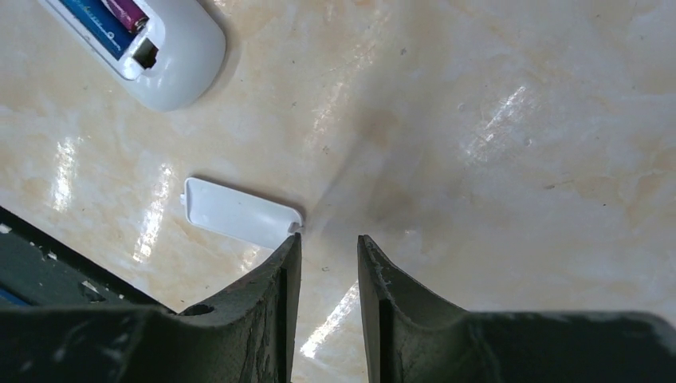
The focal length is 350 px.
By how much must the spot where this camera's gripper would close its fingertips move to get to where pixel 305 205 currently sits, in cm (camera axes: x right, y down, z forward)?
(-1.1, -1.5, 0.9)

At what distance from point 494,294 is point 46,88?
23.1cm

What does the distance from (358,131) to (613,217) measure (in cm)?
10.3

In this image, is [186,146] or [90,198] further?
[90,198]

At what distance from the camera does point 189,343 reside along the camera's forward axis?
0.043 metres

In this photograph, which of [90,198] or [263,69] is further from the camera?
[90,198]

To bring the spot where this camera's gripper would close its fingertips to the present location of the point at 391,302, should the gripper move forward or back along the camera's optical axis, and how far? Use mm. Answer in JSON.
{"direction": "back", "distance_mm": 71}

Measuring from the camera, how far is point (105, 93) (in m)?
0.156

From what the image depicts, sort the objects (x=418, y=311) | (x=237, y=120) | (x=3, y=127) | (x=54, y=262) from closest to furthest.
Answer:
(x=418, y=311)
(x=237, y=120)
(x=3, y=127)
(x=54, y=262)

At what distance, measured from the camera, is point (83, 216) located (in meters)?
0.194

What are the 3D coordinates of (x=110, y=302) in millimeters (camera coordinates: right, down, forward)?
(-146, 69, 219)

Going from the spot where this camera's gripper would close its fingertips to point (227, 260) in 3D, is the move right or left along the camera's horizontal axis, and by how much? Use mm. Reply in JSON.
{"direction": "left", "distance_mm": 55}

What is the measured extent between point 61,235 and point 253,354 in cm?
20.8

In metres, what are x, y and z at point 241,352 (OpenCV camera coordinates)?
(-0.015, 0.025, 0.054)

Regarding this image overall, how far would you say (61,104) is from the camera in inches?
6.46

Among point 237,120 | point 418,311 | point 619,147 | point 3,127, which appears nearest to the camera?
point 418,311

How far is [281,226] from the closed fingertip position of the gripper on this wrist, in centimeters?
2.9

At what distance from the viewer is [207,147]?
6.14 inches

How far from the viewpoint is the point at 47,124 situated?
17.1cm

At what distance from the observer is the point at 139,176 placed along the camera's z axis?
17.2 centimetres

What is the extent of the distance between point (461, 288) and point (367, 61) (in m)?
0.108

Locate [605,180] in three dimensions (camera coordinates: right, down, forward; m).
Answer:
(0.098, -0.005, 0.125)

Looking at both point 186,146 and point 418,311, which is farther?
point 186,146

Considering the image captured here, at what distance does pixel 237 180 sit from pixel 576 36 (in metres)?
0.140

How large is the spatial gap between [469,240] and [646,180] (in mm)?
65

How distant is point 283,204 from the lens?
0.526 ft

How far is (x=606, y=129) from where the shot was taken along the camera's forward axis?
0.118 metres
